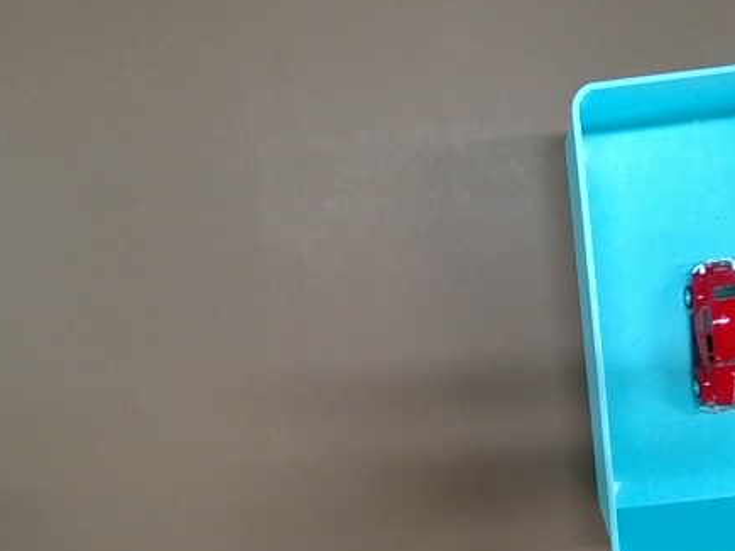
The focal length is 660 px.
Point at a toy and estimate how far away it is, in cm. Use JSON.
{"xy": [718, 296], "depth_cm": 47.0}
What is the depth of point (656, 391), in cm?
51.7
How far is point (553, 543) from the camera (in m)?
0.539
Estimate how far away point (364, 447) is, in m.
0.532
